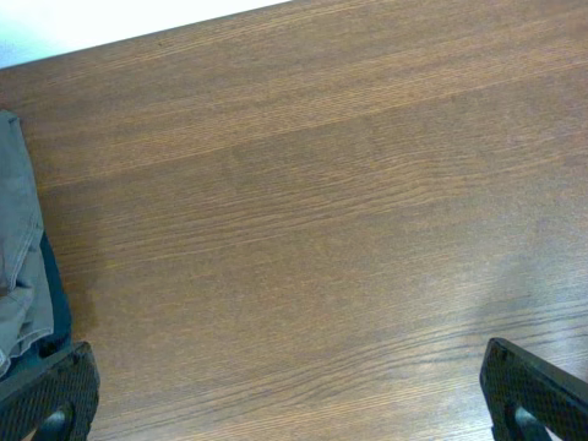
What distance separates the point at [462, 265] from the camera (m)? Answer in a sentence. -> In this image, the depth of the point at [462, 265] is roughly 0.407 meters.
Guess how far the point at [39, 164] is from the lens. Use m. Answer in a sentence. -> Relative to the camera, the point at [39, 164] sits at a depth of 0.429 meters.
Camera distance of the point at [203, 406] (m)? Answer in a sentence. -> In camera coordinates, the point at [203, 406] has a depth of 0.397 meters.
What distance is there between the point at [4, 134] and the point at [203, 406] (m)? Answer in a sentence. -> From the point at [4, 134] to the point at [203, 406] it is 0.339 meters.
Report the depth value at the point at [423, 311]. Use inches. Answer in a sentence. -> The point at [423, 311] appears at a camera distance of 15.9 inches.
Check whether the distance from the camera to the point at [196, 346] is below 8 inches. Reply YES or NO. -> NO.
